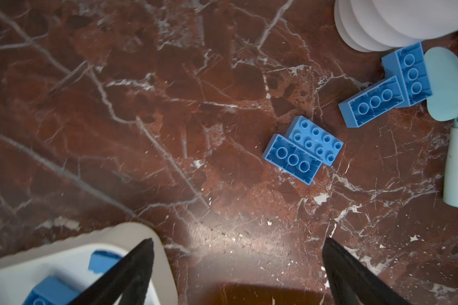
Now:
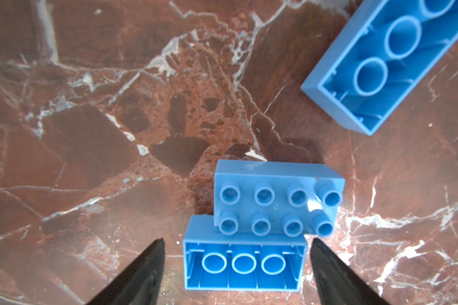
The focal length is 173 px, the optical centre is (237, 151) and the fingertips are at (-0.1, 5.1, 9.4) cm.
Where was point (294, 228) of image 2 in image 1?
[320, 151]
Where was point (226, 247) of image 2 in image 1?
[290, 147]
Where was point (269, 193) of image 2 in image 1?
[318, 131]
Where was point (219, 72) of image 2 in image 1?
[312, 84]
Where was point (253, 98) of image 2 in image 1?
[319, 100]
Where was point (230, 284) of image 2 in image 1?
[283, 166]
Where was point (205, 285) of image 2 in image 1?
[273, 161]
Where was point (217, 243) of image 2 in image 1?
[289, 143]
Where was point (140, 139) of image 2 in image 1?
[269, 91]
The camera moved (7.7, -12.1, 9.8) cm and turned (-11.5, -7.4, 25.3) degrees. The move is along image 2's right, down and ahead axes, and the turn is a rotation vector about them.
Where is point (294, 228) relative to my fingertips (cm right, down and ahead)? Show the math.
Same point in image 1: (320, 151)
Lens distortion: small
Without the rotation = (320, 151) rotated by (11.5, 7.4, -25.3) degrees = (336, 70)
Parallax in y = 70 - 228 = -158 px
Pixels from centre = 70 - 151 = -81 px
Depth = (focal length * move down - pixels from centre * move ahead) / parallax = (173 * (-12.1) - (-81) * 9.8) / (-158) = (-2093.3 - (-793.8)) / (-158) = -1299.5 / (-158) = 8.2 cm
Right of the camera ~ 2.7 cm
Down from the camera ~ 3.5 cm
From the fingertips = (right, down, depth) - fingertips = (2.7, 3.5, 8.2) - (-0.1, 5.1, 9.4) = (2.8, -1.6, -1.2) cm
Between the fingers? no
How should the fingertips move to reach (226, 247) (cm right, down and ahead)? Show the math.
Same point in image 1: (290, 147)
Lens distortion: small
Without the rotation = (290, 147) rotated by (11.5, 7.4, -25.3) degrees = (302, 82)
Parallax in y = 82 - 247 = -165 px
Pixels from centre = 82 - 151 = -69 px
Depth = (focal length * move down - pixels from centre * move ahead) / parallax = (173 * (-12.1) - (-69) * 9.8) / (-165) = (-2093.3 - (-676.2)) / (-165) = -1417.1 / (-165) = 8.6 cm
Right of the camera ~ -0.5 cm
Down from the camera ~ 4.5 cm
From the fingertips = (right, down, depth) - fingertips = (-0.5, 4.5, 8.6) - (-0.1, 5.1, 9.4) = (-0.4, -0.6, -0.8) cm
Between the fingers? yes
